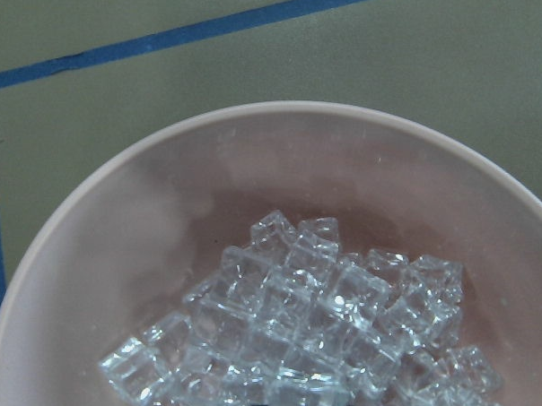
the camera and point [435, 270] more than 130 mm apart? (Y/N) Y
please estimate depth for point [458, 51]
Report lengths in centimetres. Around 21.8 cm
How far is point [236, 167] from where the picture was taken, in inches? Around 6.4 in
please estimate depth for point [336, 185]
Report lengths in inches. Around 6.9 in
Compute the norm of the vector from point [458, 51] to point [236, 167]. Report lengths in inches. Around 5.5 in
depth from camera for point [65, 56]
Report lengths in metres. Around 0.248 m
